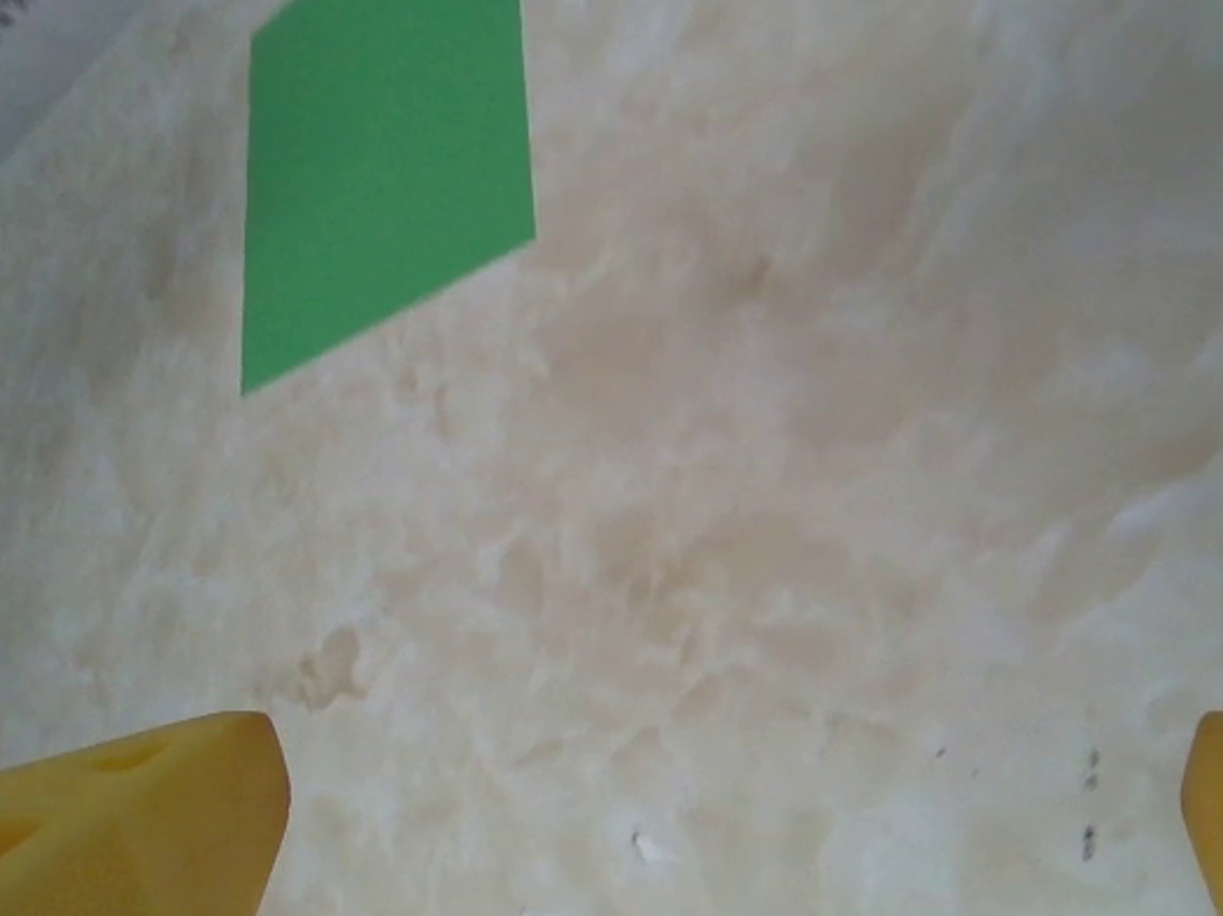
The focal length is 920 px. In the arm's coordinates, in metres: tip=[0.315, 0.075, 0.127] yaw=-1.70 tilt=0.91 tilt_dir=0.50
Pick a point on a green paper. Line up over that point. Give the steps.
Green paper: pixel (387, 78)
Spot straight below the gripper: (1082, 697)
Gap right in the picture: about -0.256 m
Gap up in the picture: about 0.239 m
Picture right, in the arm's axes = (cos(yaw), sin(yaw)) = (cos(-1.70), sin(-1.70)) = (-0.129, -0.992)
Picture up, in the arm's axes = (-sin(yaw), cos(yaw)) = (0.992, -0.129)
Move = gap right * picture right + gap up * picture up = -0.256 * (-0.129, -0.992) + 0.239 * (0.992, -0.129) = (0.270, 0.223) m
New position = tip + move = (0.315, 0.075) + (0.270, 0.223) = (0.585, 0.298) m
Distance to move = sqrt(0.270^2 + 0.223^2) = 0.350 m
Lined up before the move (within 0.02 m)? 0.350 >= 0.02, so no
